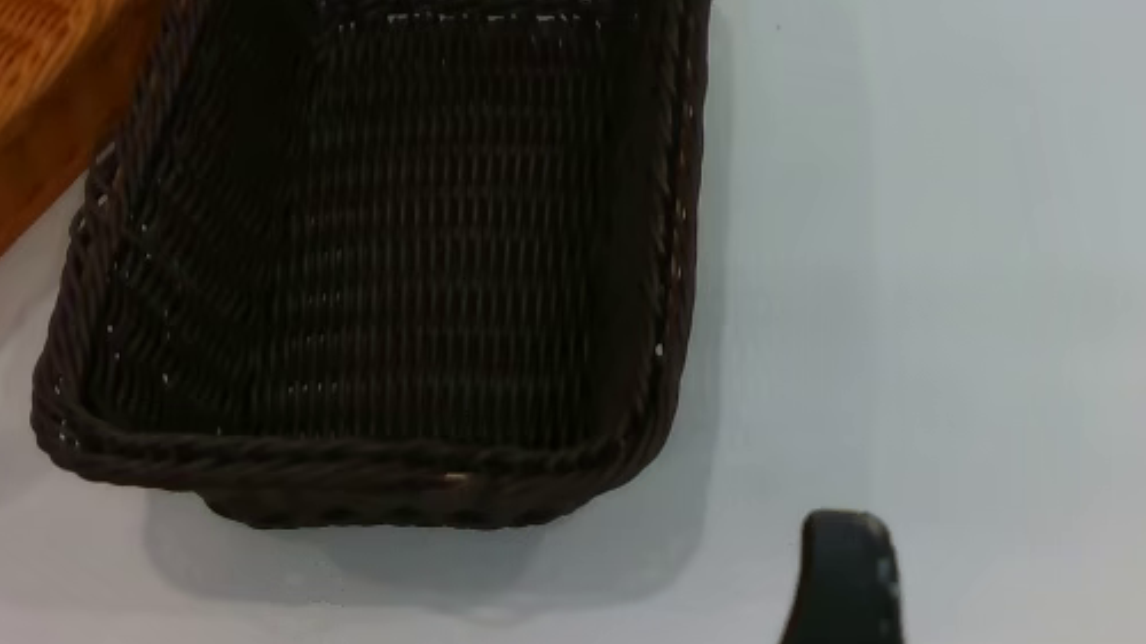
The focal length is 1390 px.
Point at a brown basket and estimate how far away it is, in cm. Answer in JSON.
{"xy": [381, 271], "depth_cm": 57.6}
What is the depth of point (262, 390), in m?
0.544
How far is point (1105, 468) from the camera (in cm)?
51.7
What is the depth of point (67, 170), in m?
0.608
